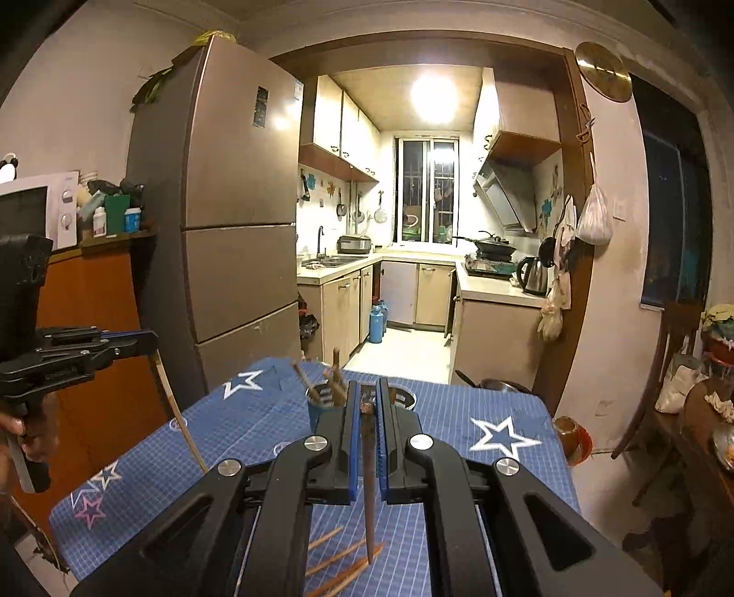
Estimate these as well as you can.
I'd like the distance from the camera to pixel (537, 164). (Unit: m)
1.532 meters, roughly.
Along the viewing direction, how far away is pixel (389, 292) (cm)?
Pixel (389, 292) sits about 301.2 centimeters away.
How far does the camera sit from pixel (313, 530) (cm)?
Depth: 29.0 centimeters.
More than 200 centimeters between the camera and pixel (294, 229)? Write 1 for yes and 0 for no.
0
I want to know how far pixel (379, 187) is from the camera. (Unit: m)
Around 3.152 meters.
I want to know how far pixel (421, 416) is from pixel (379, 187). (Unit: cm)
Roughly 312.0 centimeters.
